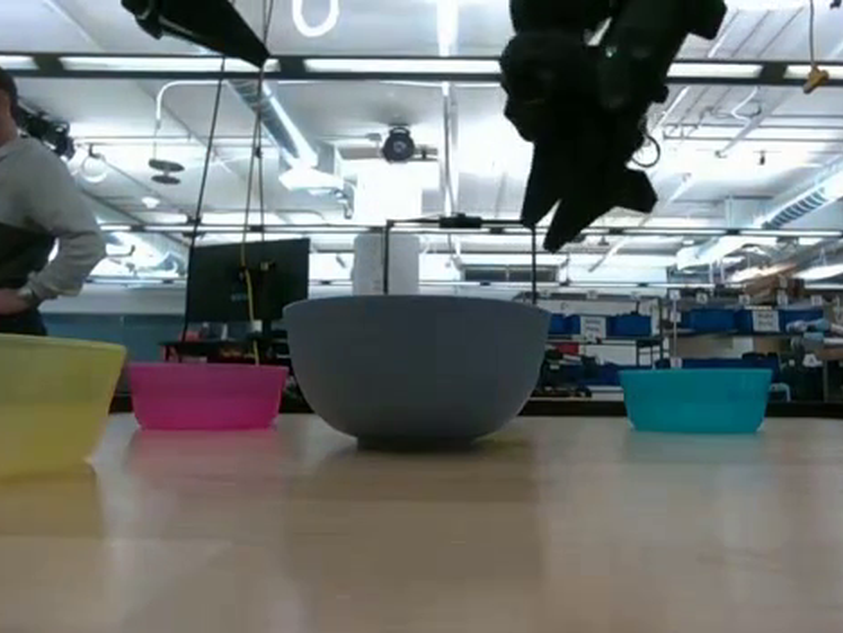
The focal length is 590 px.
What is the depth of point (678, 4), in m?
0.418
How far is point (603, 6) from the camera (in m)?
0.437
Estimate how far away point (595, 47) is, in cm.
43.2
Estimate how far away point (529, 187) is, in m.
0.415
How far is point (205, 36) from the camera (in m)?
0.430
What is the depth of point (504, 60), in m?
0.376
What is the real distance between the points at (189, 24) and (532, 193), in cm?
27.4
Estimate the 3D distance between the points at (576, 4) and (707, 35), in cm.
10.5
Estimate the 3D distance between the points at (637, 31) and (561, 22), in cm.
6.3
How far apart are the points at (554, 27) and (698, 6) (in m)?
0.104
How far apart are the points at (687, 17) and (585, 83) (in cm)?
13.2
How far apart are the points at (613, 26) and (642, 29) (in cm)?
2.3
